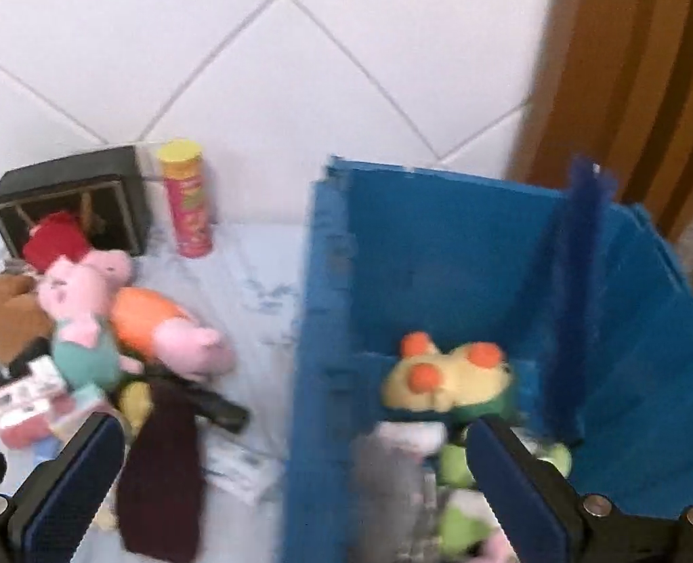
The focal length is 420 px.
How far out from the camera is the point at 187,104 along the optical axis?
0.636m

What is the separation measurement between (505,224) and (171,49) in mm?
566

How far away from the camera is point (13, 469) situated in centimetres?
39.3

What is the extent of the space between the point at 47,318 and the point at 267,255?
0.394 meters

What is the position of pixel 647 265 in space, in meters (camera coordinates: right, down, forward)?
(0.362, -0.021, 0.405)

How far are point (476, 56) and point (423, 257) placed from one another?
399 millimetres

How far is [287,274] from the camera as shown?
2.333 ft

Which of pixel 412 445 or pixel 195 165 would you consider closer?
pixel 412 445

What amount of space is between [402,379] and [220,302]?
319mm

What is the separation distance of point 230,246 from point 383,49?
1.455 feet

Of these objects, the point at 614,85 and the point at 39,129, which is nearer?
the point at 614,85

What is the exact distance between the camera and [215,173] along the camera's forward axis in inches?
29.14

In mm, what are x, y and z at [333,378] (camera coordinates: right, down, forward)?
(-7, 55, 233)

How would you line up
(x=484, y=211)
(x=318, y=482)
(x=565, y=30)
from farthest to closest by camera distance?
(x=565, y=30) → (x=484, y=211) → (x=318, y=482)

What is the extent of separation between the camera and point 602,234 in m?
0.414

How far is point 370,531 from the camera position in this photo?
0.316 meters

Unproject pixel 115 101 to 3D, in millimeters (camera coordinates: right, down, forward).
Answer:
(-396, -323, 606)

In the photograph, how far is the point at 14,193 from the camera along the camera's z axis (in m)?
0.537

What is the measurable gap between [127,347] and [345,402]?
0.405m

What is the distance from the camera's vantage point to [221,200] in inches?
30.89

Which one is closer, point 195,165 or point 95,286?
point 95,286

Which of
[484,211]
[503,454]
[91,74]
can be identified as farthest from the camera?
[91,74]

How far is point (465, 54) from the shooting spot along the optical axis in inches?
24.24
